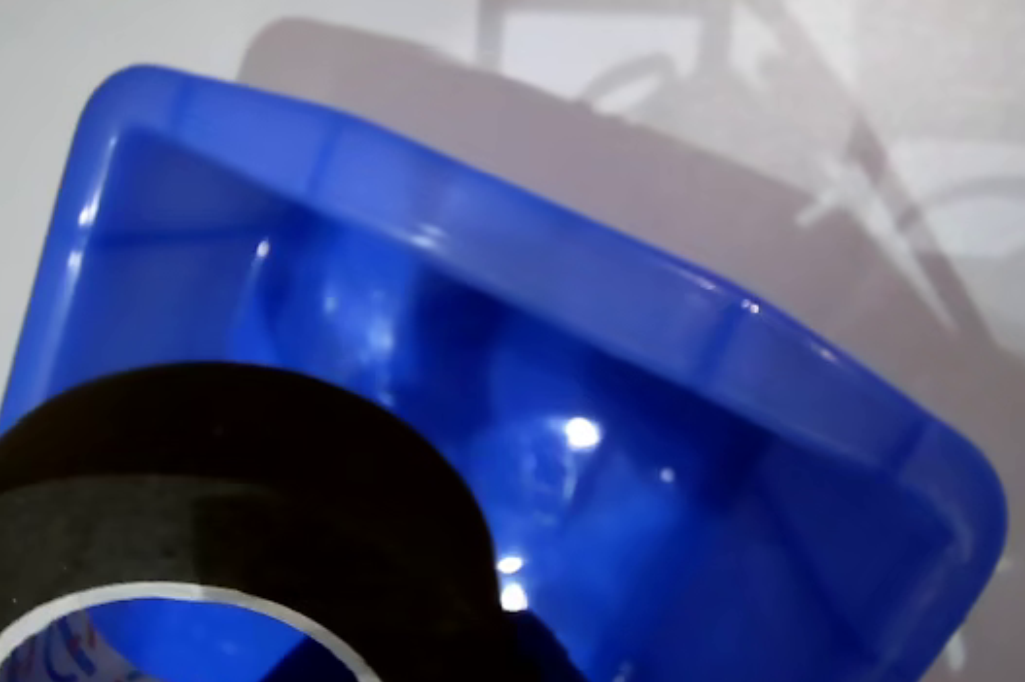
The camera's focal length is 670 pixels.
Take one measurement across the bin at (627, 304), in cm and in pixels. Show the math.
True size ≈ 12.9 cm
Opposite edges: (54, 205), (948, 636)
Size in the image = √((948 - 54)² + (636 - 205)²) = 992 px
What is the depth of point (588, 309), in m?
0.079
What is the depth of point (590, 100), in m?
0.126
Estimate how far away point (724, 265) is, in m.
0.126
